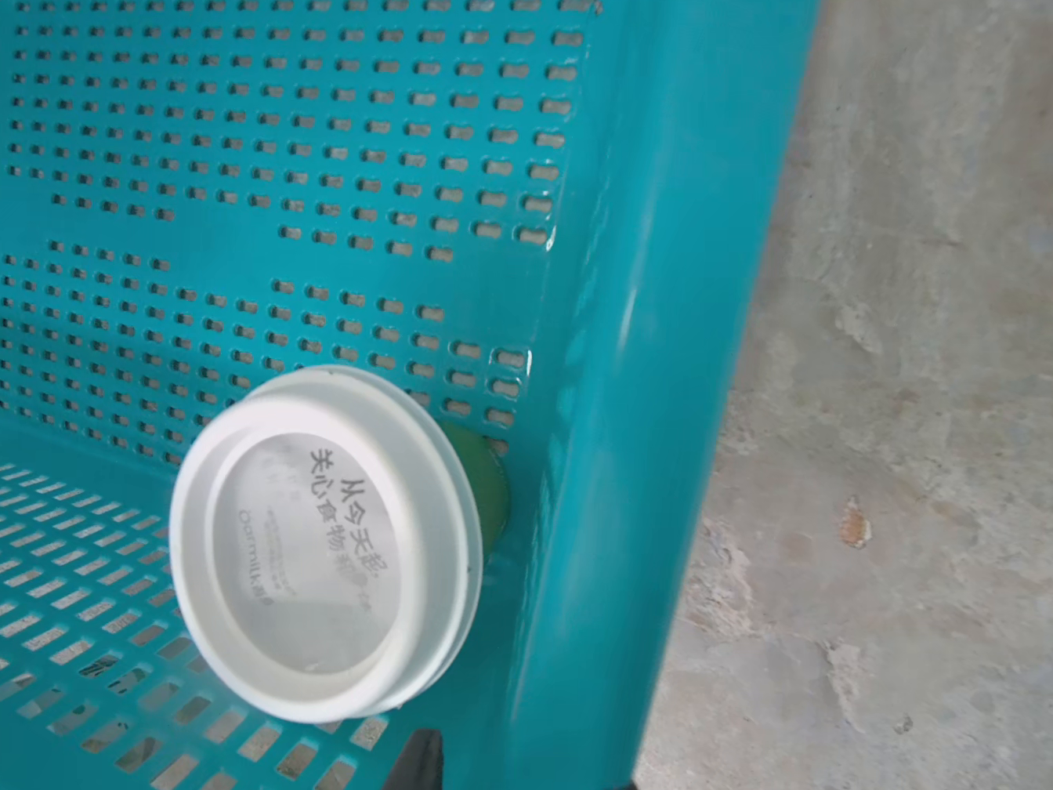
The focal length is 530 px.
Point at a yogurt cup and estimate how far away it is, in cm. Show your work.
Location: (332, 505)
Edges: (272, 714), (379, 377)
Span in the image = sqrt((379 - 272)**2 + (714 - 377)**2) = 354 px
Actual span ~ 7.6 cm
Distance from the camera = focal length * actual span / span in the image = 530 * 7.6 / 354 = 11.4 cm
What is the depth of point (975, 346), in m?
0.140
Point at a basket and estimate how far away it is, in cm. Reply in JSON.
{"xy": [144, 181], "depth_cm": 22.7}
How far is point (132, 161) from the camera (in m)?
0.228
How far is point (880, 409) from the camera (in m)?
0.147
